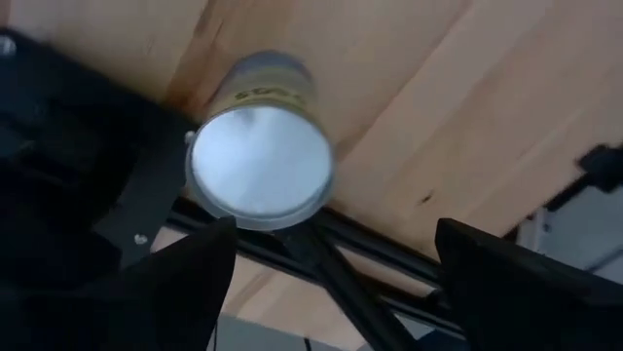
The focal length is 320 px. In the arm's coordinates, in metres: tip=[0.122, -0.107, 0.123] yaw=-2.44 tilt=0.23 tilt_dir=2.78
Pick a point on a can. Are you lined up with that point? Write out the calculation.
Can: at (261, 166)
Where the gripper would land: (324, 168)
Gap right in the image: about -0.029 m
Gap up in the image: about 0.001 m
Image right, in the arm's axes = (cos(yaw), sin(yaw)) = (cos(-2.44), sin(-2.44)) = (-0.764, -0.645)
Image up, in the arm's axes = (-sin(yaw), cos(yaw)) = (0.645, -0.764)
Move = gap right * image right + gap up * image up = -0.029 * (-0.764, -0.645) + 0.001 * (0.645, -0.764) = (0.023, 0.018) m
New position = tip + move = (0.122, -0.107) + (0.023, 0.018) = (0.145, -0.089) m
Length of the move = sqrt(0.023^2 + 0.018^2) = 0.029 m
Lined up (within 0.02 m)? 0.029 >= 0.02, so no
